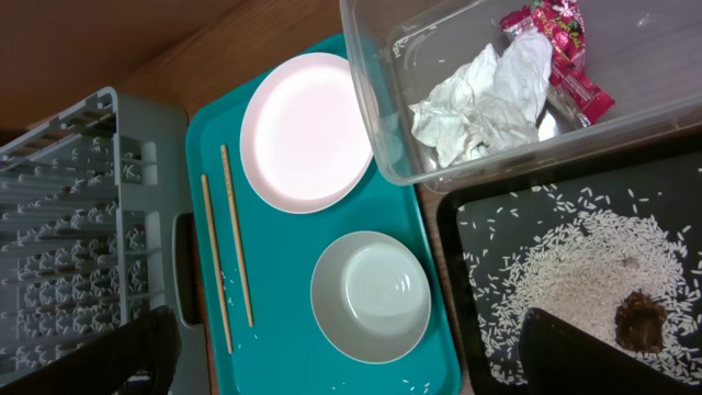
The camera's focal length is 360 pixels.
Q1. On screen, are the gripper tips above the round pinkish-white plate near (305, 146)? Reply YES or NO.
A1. NO.

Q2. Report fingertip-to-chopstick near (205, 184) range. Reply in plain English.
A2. Straight-line range from the fingertips to the chopstick near (205, 184): 446 millimetres.

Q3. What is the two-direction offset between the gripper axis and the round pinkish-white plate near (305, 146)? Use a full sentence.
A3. The in-plane displacement from the gripper axis to the round pinkish-white plate near (305, 146) amounts to 53 millimetres to the left and 51 millimetres down.

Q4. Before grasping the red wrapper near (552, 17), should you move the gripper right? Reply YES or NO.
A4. YES

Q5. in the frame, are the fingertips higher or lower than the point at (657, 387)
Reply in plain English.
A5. The fingertips are higher in the frame.

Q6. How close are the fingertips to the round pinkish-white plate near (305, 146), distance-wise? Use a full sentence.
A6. Measured at the fingertips, my distance to the round pinkish-white plate near (305, 146) is 344 millimetres.

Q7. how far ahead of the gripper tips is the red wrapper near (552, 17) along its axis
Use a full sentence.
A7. Moving straight along its axis, the tool tip reaches the level of the red wrapper near (552, 17) after 247 millimetres.

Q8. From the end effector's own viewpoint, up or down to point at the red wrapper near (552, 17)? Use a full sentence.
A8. To aim directly at the red wrapper near (552, 17), the end effector must shift, in its own camera frame, up.

